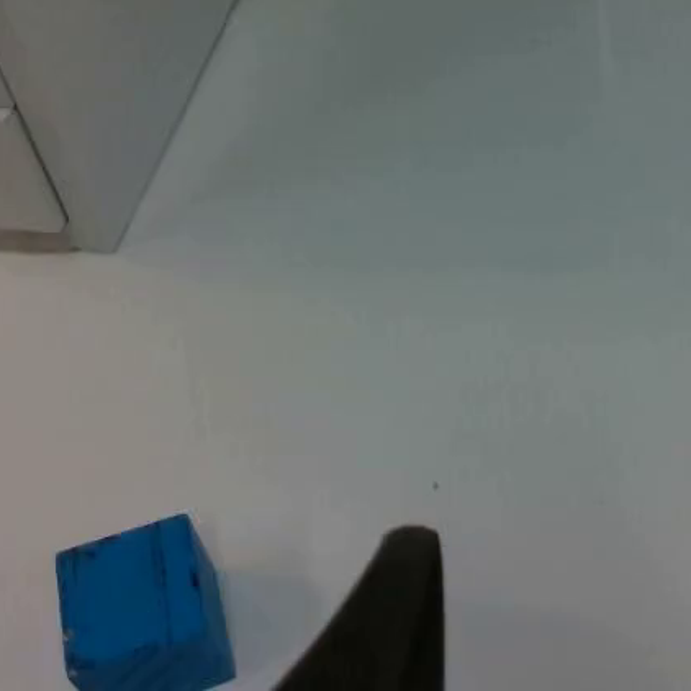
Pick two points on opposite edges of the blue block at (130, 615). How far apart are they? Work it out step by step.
True size ≈ 5.6 cm
Edges: (63, 629), (218, 597)
Size in the image = √((218 - 63)² + (629 - 597)²) = 158 px
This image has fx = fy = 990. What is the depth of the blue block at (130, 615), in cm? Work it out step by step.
Distance from the camera = focal length · true size / size in the image = 990 · 5.6 / 158 = 35.1 cm
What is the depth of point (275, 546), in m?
0.424
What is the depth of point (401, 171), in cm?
57.6
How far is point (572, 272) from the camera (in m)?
0.524
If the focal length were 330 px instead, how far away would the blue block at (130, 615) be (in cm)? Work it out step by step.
Distance from the camera = focal length · true size / size in the image = 330 · 5.6 / 158 = 11.7 cm
